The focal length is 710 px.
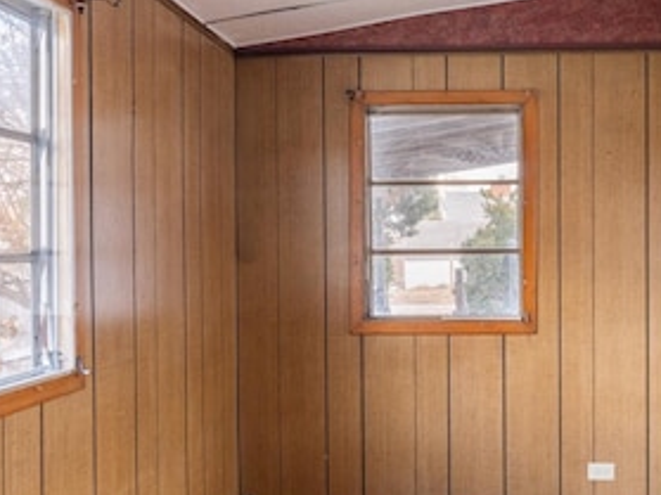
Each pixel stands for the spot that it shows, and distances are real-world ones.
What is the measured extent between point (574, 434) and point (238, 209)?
202cm

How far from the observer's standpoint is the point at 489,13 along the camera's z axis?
335cm

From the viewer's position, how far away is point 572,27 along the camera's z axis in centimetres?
325

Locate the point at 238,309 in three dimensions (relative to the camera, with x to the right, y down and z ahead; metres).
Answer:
(-0.43, 0.31, 3.71)

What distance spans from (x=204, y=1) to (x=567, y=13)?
164 centimetres

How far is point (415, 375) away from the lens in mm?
3486

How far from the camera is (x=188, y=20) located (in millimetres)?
3202

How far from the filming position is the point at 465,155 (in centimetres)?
346

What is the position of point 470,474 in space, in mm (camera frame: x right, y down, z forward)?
(703, 1130, 3420)

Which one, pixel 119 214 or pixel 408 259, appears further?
pixel 408 259

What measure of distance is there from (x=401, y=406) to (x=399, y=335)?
1.17ft

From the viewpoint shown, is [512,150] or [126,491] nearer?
[126,491]

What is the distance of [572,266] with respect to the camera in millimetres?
3321

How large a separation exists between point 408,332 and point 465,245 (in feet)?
1.70

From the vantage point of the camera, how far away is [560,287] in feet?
10.9

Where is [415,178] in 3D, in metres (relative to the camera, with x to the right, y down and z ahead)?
(0.44, -0.34, 3.51)

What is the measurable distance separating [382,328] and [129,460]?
1323mm

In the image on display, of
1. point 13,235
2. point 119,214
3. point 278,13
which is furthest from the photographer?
point 278,13

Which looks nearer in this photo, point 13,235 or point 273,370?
point 13,235

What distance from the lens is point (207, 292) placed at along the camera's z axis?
11.0 feet

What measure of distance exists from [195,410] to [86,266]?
1.06 m

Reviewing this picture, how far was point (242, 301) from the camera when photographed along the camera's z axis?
3.71m

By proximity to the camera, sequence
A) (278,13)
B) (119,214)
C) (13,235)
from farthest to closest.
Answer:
(278,13) → (119,214) → (13,235)
